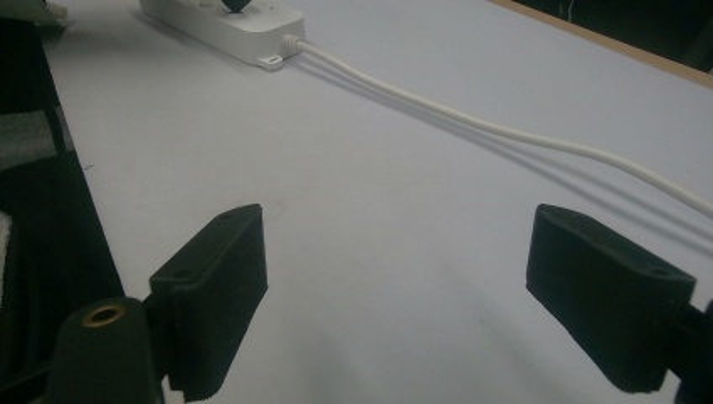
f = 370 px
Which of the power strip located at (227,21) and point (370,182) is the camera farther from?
The power strip located at (227,21) is more distant.
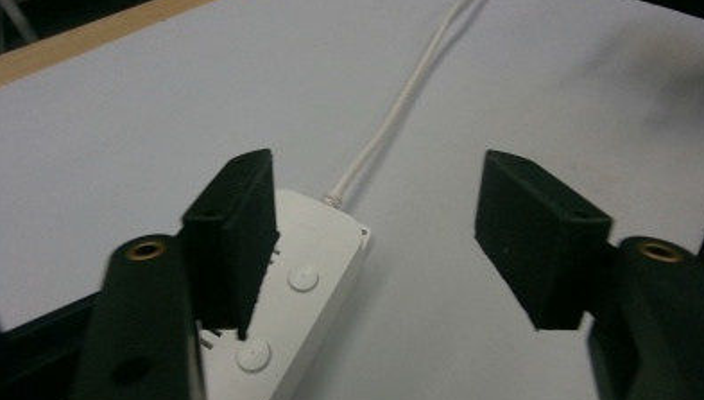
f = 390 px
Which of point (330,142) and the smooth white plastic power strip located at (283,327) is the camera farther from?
Point (330,142) is more distant.
